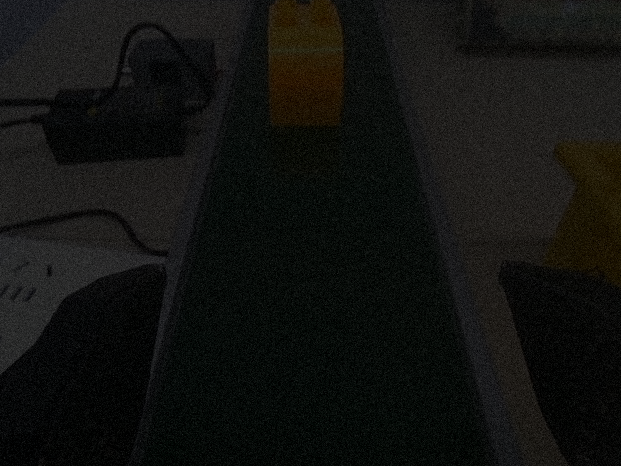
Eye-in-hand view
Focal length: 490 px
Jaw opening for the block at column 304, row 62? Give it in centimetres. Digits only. 3.1
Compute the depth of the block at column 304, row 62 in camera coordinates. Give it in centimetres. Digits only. 19.7
